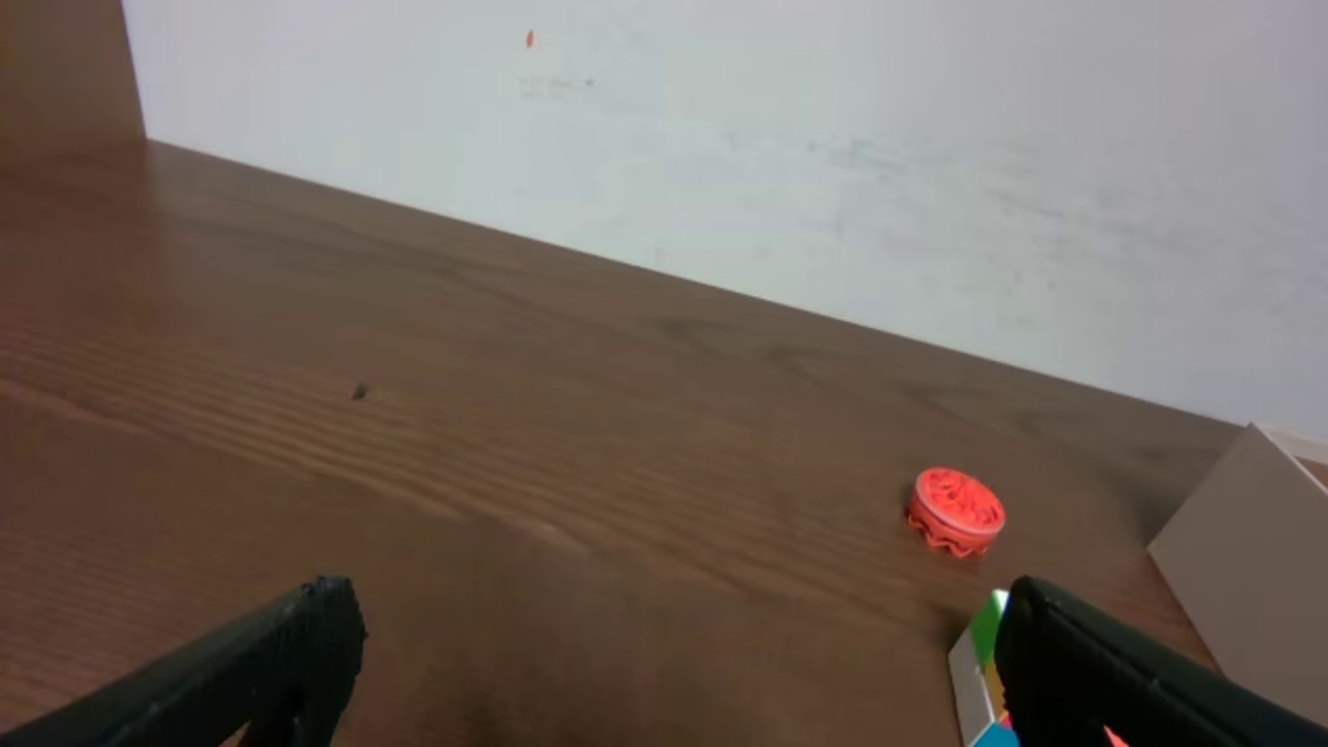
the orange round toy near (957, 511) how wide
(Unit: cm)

4.8

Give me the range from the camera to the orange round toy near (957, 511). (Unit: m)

0.375

